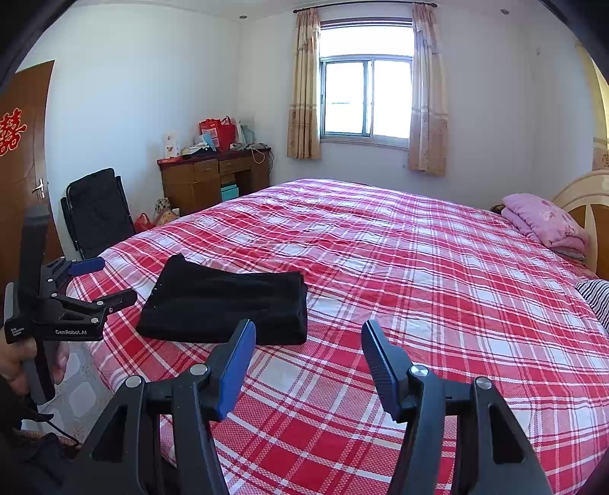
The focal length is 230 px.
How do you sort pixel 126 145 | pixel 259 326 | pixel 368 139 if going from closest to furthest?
pixel 259 326
pixel 126 145
pixel 368 139

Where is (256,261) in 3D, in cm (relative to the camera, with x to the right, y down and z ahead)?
(-11.7, -0.1, 53.2)

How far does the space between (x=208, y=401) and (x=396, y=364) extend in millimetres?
73

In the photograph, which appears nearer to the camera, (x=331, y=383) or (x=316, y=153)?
(x=331, y=383)

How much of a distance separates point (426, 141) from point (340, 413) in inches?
88.17

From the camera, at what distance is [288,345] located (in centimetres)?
32.7

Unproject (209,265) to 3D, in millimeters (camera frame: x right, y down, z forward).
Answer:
(-223, 8, 505)

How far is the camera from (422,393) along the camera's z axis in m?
0.065

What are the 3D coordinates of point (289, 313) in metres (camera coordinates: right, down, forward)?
(-0.025, 0.076, 0.334)

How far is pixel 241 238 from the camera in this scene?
64.3 cm

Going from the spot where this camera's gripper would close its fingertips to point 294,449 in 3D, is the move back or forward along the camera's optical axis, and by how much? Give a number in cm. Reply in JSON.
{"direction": "forward", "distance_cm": 6.6}

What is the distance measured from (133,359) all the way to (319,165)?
99.03 inches

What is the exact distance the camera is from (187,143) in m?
2.033

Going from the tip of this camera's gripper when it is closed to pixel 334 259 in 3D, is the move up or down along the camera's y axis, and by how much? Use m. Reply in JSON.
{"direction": "up", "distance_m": 0.041}

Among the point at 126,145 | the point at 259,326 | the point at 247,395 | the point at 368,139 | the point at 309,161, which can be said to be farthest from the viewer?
the point at 309,161

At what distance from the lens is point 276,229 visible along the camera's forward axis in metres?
0.705

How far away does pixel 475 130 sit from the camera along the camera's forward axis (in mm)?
1493

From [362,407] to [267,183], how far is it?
273.6cm

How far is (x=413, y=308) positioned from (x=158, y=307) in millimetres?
453

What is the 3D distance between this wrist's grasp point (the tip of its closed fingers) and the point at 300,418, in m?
0.178

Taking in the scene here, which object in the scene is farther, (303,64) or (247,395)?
(303,64)

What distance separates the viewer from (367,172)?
2.232 m

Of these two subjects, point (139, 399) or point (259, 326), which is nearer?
point (139, 399)

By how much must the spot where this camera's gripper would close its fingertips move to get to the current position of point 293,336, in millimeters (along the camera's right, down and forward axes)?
(-20, 72, 196)

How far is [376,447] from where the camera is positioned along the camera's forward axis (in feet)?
0.620

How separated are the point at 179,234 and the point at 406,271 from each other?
2.127 feet

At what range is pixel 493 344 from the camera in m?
0.288
